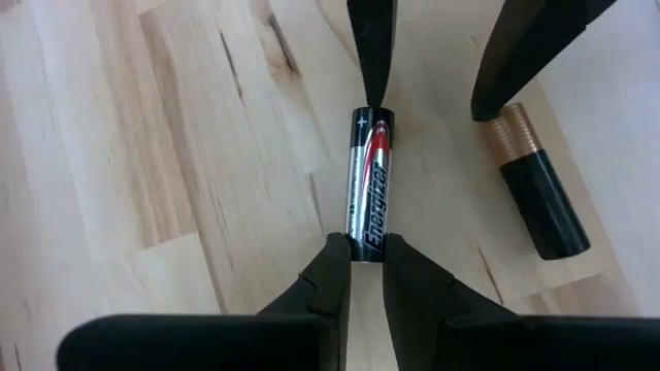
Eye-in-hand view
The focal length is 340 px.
In pixel coordinates where y counts downward from the top row, which of the silvery cylindrical battery at x=372, y=119 or the copper-and-black battery at x=547, y=210 has the smaller y value?
a: the silvery cylindrical battery b: the copper-and-black battery
a
Using pixel coordinates with the origin at the top-left corner, does the copper-and-black battery at x=547, y=210 have a larger x value than the silvery cylindrical battery at x=372, y=119?
a: no b: yes
b
Excluding the object nearer the right edge of the view, which one remains, the copper-and-black battery at x=547, y=210 or the silvery cylindrical battery at x=372, y=119?
a: the copper-and-black battery b: the silvery cylindrical battery
b
